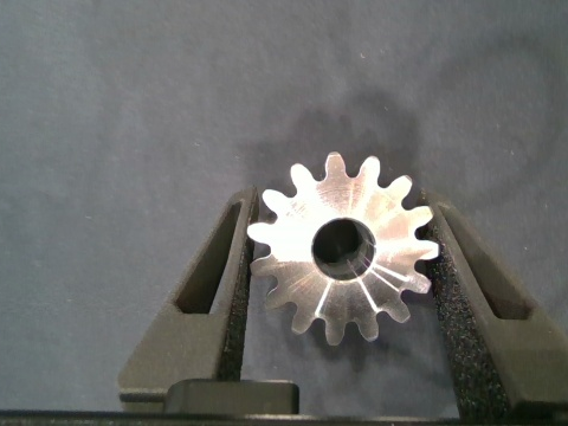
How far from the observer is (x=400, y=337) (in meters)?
0.140

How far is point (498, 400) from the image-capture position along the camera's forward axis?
66 mm

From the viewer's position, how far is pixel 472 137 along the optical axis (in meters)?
0.125

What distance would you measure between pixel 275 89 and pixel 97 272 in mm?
93

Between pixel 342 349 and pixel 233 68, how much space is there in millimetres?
107

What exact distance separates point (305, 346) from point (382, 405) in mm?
38

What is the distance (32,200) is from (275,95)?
9.6 centimetres

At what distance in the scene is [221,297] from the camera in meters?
0.080

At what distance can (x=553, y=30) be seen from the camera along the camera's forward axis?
11.8 cm

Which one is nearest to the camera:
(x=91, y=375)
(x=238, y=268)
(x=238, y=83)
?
(x=238, y=268)

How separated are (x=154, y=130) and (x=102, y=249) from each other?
0.048 meters

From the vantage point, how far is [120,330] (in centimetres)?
14.9

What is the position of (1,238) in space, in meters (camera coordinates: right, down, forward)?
(-0.104, 0.009, 0.147)

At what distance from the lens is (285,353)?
0.475 ft

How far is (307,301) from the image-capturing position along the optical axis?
0.097 metres

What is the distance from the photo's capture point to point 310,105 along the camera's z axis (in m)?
0.128

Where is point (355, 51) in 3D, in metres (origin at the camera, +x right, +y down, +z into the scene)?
(0.023, -0.053, 0.124)

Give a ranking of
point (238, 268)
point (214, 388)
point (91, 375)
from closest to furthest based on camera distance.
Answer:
point (214, 388), point (238, 268), point (91, 375)

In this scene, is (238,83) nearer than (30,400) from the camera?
Yes

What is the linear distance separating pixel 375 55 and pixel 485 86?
0.124 feet

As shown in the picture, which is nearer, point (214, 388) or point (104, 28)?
point (214, 388)

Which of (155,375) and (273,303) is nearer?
(155,375)

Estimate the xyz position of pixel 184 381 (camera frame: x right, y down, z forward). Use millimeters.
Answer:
(-16, 27, 63)
